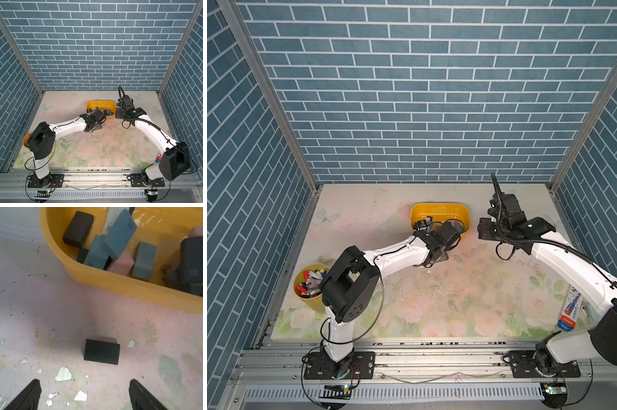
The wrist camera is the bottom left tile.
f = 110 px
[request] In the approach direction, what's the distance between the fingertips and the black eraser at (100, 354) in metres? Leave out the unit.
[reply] 0.045
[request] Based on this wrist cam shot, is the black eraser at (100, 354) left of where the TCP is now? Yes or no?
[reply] No
